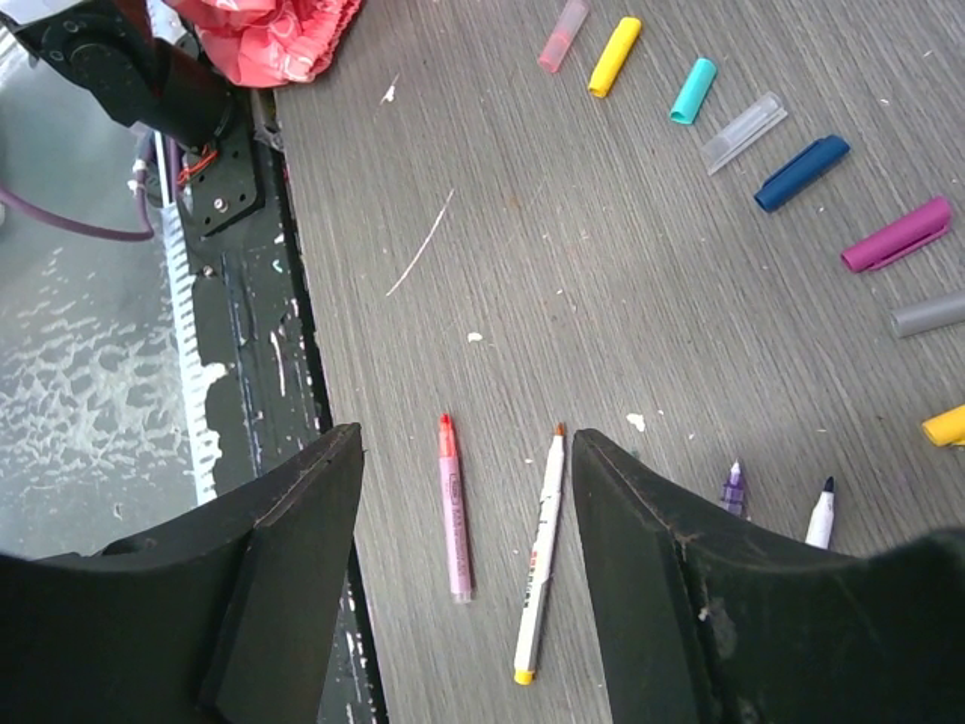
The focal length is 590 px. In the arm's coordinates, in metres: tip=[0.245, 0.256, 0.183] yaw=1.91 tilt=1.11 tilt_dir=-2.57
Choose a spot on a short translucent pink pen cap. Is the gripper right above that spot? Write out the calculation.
Short translucent pink pen cap: pixel (564, 36)
Where the gripper would land: (615, 460)
Error right in the picture ≈ -0.016 m
Error up in the picture ≈ 0.244 m
Picture right, in the arm's axes = (cos(yaw), sin(yaw)) = (cos(1.91), sin(1.91)) = (-0.333, 0.943)
Picture up, in the arm's axes = (-sin(yaw), cos(yaw)) = (-0.943, -0.333)
Move = error right · picture right + error up · picture up = -0.016 · (-0.333, 0.943) + 0.244 · (-0.943, -0.333) = (-0.225, -0.096) m
Goal = tip + move = (0.245, 0.256) + (-0.225, -0.096) = (0.020, 0.160) m
Length of the move = √((-0.225)² + (-0.096)²) = 0.245 m
Lined up (within 0.02 m)? 0.245 ≥ 0.02, so no
